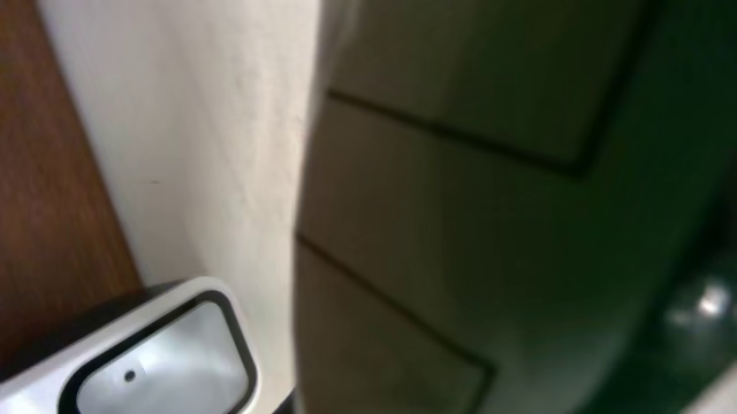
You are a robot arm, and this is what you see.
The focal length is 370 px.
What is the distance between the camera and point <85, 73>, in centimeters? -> roughly 24.5 centimeters
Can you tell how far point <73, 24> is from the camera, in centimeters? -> roughly 24.0 centimeters
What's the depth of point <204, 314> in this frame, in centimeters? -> roughly 20.1 centimeters
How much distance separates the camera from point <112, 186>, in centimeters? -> roughly 25.7 centimeters
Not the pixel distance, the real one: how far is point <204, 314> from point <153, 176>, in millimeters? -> roughly 110 millimeters
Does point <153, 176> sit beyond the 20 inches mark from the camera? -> nope
